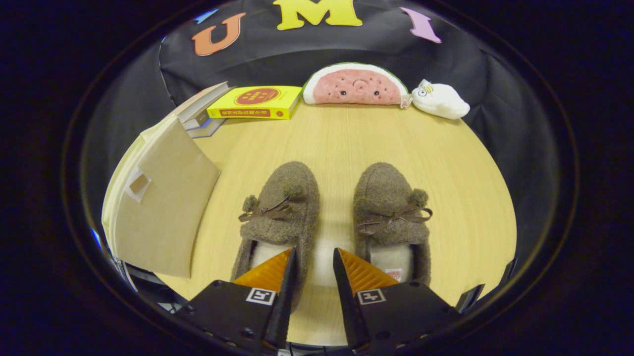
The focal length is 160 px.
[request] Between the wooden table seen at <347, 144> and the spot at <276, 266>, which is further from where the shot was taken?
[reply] the wooden table seen at <347, 144>
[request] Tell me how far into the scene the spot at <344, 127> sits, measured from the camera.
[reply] about 34.4 centimeters
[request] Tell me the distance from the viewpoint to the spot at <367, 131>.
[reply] about 33.2 centimeters
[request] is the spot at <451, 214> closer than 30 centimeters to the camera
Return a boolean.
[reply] true
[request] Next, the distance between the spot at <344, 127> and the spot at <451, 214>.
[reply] about 30.1 centimeters
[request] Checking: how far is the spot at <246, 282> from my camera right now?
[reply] about 7.5 centimeters
